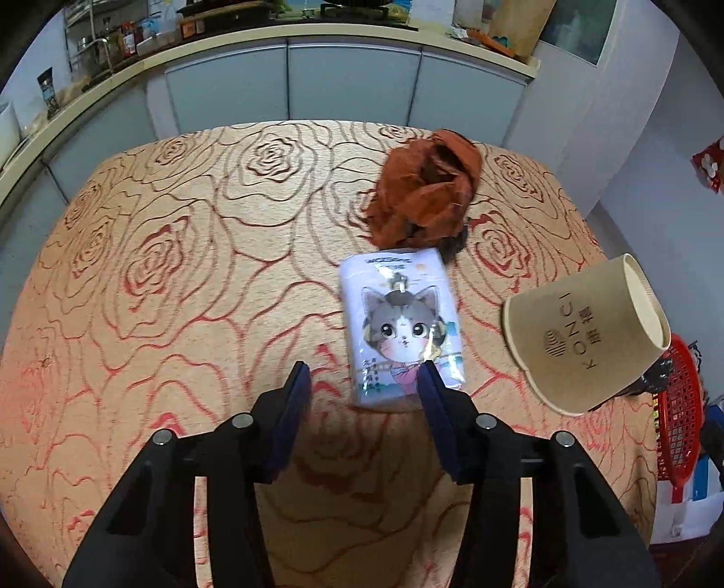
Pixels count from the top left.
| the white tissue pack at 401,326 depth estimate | 12.2 cm |
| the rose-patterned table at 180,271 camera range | 15.7 cm |
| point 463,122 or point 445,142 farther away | point 463,122 |
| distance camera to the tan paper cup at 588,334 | 9.5 cm |
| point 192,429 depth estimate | 11.2 cm |
